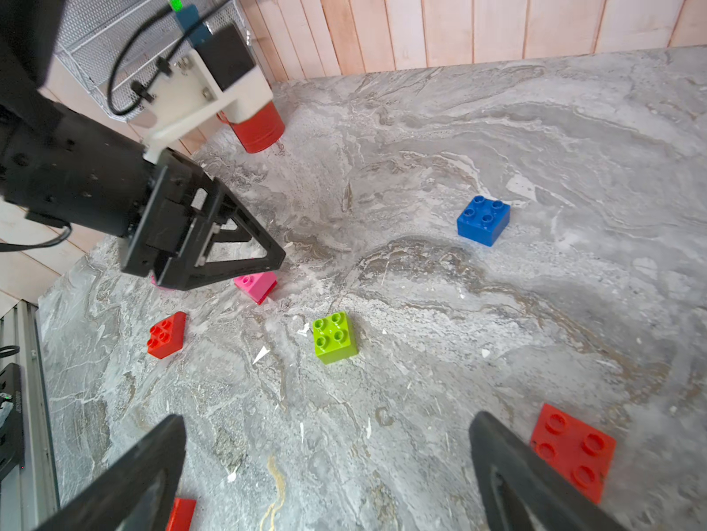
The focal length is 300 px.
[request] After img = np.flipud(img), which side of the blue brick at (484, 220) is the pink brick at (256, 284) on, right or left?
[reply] left
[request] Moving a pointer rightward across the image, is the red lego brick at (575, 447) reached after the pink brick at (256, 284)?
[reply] yes
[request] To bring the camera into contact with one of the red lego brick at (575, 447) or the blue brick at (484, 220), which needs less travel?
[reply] the red lego brick
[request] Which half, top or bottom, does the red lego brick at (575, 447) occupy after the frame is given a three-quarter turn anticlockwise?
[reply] bottom
